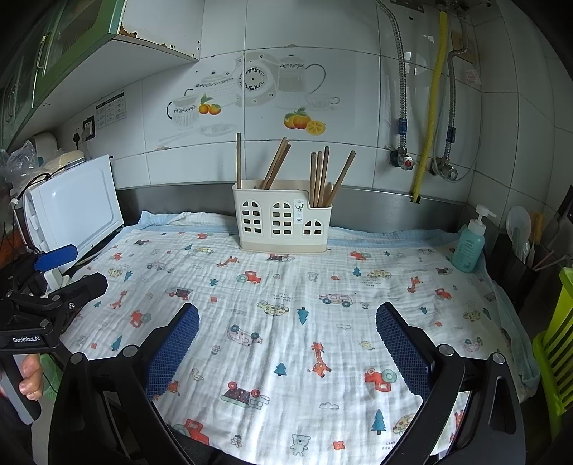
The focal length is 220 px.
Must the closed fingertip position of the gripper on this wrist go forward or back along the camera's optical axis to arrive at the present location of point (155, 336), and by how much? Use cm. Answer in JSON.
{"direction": "back", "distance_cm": 5.5}

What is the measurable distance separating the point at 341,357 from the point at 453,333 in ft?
0.663

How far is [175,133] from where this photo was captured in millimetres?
505

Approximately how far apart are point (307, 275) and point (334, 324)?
12.1 centimetres

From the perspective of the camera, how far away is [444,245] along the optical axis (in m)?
0.489

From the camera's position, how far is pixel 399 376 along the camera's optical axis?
21.9cm

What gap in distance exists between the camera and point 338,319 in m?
0.316

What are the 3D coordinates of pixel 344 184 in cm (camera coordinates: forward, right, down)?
(53.5, 14.9, -15.1)

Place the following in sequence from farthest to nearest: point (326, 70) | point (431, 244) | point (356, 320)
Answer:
point (431, 244), point (326, 70), point (356, 320)

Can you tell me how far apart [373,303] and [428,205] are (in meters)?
0.353

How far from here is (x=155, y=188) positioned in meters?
0.576

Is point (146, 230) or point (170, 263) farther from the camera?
point (146, 230)

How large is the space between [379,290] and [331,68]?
1.635ft

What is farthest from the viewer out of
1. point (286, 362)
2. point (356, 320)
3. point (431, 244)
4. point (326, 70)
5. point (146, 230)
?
point (146, 230)

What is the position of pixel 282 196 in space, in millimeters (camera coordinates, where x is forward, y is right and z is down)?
(401, -6, -86)

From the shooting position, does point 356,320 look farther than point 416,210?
No

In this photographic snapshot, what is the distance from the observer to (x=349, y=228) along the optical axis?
0.564 metres

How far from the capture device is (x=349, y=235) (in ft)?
1.763

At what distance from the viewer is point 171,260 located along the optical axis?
0.438 m

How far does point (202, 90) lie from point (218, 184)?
0.873 ft

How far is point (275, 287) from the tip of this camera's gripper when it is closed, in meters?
0.253

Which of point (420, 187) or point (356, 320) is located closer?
point (356, 320)

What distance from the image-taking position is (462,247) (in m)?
0.395

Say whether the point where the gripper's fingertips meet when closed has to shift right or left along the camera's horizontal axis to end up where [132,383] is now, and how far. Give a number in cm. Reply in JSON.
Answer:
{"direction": "left", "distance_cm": 5.1}

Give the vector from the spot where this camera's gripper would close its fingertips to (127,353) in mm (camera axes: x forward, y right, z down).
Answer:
(-69, -61, 6)

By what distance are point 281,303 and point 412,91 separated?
570 mm

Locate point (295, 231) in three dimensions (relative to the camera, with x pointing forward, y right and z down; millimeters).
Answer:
(442, 20, -24)
